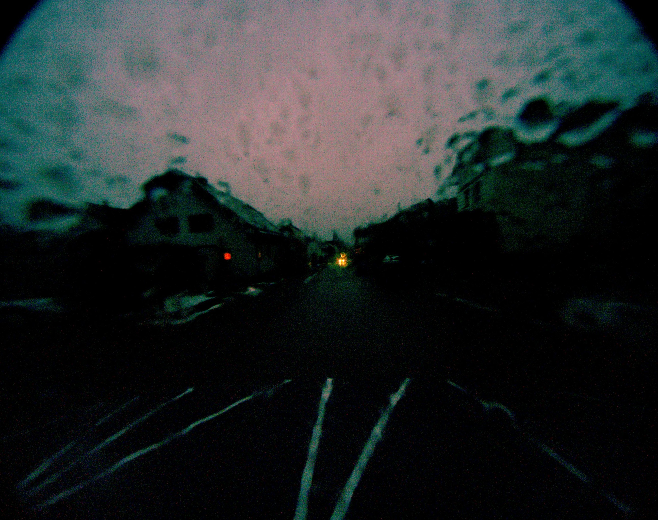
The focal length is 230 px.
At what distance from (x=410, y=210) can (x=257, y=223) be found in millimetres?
34017

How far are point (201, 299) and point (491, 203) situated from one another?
14.5 meters

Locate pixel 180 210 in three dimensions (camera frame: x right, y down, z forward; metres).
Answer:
(-11.68, -4.02, 17.98)

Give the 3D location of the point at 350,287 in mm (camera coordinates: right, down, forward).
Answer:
(1311, 1601, 14870)

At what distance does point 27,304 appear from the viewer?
6.87 m

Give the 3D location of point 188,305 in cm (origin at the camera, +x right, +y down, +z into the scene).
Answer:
(-427, 130, 698)

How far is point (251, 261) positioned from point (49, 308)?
11888 mm

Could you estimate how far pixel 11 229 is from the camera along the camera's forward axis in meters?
33.4

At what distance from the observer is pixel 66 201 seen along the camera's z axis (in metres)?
30.2

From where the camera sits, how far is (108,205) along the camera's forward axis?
36.3 m

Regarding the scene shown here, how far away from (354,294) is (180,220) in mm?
15155

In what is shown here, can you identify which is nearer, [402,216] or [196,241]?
[196,241]

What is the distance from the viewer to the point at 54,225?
3115 centimetres

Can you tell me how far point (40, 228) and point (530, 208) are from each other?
52.0m

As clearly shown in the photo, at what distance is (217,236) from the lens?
59.4 feet

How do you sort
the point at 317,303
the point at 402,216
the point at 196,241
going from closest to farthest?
the point at 317,303 → the point at 196,241 → the point at 402,216

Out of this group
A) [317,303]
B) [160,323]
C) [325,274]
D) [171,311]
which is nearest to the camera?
[160,323]

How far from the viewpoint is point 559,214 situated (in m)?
11.1

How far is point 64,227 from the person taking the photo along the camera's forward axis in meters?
31.3

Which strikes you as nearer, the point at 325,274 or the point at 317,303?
the point at 317,303

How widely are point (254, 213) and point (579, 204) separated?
26.3 metres

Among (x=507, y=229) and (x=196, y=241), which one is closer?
(x=507, y=229)

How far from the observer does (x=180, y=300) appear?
6882mm
